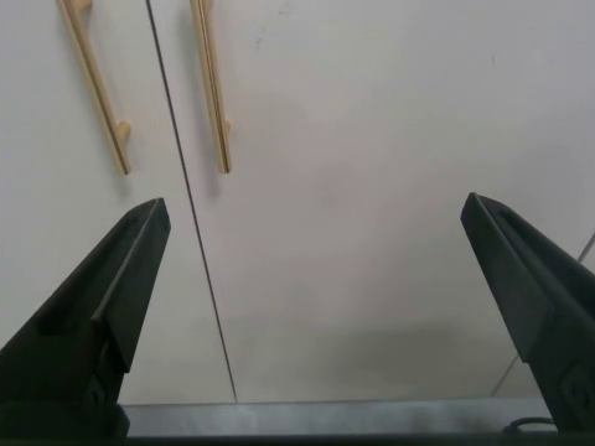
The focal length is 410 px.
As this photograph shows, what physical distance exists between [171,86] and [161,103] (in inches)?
0.63

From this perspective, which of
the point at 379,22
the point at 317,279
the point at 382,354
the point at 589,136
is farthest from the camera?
the point at 382,354

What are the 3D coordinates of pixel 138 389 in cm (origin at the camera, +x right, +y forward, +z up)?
(-23.8, 58.8, -24.8)

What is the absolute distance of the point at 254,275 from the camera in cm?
41.7

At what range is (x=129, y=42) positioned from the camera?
0.256 meters

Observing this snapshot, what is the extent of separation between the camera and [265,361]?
1.782 feet

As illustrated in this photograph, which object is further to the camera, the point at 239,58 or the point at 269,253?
the point at 269,253

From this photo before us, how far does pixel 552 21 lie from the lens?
0.261 m

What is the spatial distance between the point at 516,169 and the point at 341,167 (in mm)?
147

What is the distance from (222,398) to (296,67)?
0.523 m

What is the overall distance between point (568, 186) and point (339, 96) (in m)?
0.226

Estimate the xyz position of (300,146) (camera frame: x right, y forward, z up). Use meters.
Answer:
(0.002, 0.315, 0.060)

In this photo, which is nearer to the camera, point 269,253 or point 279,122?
point 279,122

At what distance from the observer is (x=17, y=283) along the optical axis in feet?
1.343

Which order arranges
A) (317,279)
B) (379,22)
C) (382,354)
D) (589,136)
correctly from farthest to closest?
(382,354)
(317,279)
(589,136)
(379,22)

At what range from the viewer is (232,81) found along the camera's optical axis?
0.910ft

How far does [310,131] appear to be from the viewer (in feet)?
1.006

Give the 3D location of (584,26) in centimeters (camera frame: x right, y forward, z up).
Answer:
(18.7, 26.5, 12.8)

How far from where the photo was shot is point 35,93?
276mm

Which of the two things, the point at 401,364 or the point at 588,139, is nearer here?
the point at 588,139

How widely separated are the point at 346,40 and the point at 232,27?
7.4cm

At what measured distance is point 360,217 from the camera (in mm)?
367

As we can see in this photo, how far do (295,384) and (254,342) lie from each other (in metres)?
0.134
